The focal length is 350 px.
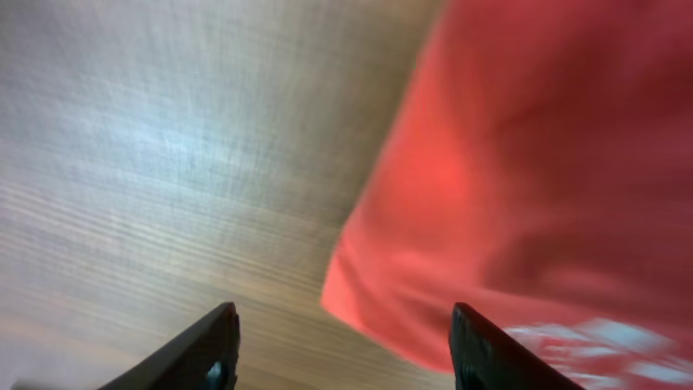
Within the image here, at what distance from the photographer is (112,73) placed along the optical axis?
0.127 meters

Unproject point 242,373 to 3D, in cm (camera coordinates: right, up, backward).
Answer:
(-7.1, -12.0, -23.6)

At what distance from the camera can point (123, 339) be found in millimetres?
226

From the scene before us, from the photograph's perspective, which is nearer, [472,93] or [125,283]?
[472,93]

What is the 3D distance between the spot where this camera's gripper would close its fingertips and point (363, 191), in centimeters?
6.2

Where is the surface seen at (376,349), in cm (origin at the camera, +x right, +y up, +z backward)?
(1.7, -9.1, -20.7)

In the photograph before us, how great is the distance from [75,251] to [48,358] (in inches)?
5.08

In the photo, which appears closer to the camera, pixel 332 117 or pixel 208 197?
pixel 332 117

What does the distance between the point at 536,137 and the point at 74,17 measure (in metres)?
0.163

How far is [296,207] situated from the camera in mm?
154

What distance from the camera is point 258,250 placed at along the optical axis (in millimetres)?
170

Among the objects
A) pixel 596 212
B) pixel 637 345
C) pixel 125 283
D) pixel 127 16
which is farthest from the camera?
pixel 125 283

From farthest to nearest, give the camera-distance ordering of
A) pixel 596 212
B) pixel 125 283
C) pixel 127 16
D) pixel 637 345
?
pixel 125 283
pixel 637 345
pixel 596 212
pixel 127 16

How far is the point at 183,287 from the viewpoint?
191 millimetres

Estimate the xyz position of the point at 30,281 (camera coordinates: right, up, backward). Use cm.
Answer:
(-18.2, -4.9, -20.0)

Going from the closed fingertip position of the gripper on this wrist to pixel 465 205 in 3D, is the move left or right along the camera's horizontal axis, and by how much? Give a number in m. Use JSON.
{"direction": "right", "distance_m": 0.049}

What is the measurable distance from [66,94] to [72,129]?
0.049 ft

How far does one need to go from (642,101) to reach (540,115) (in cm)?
3.0

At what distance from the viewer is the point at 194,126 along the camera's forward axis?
0.136m

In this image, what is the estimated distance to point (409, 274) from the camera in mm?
164

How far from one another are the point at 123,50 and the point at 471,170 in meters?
0.133

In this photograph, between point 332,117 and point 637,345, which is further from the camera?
point 637,345

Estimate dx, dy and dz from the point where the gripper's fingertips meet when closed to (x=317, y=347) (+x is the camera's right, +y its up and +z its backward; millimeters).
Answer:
(-17, -57, -116)

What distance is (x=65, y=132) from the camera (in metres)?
0.143

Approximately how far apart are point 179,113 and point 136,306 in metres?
0.133

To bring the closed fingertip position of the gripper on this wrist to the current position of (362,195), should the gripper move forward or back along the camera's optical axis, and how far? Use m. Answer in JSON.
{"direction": "forward", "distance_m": 0.052}

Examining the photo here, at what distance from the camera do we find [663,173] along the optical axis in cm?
12.3
